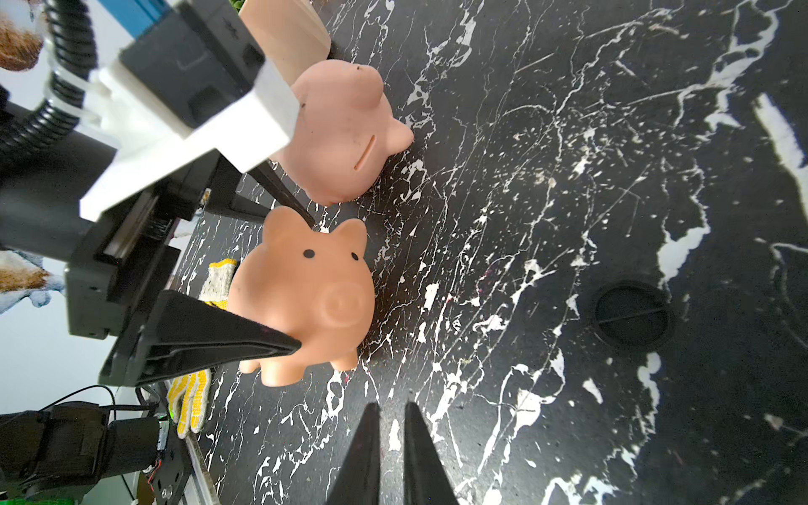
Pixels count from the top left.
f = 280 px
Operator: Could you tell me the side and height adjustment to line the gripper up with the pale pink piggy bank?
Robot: 4.3 centimeters left / 7.0 centimeters up
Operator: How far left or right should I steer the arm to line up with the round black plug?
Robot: 12.4 centimeters right
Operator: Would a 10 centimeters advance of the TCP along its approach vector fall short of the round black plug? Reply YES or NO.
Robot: NO
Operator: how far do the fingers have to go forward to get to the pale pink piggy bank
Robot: 18.4 centimeters
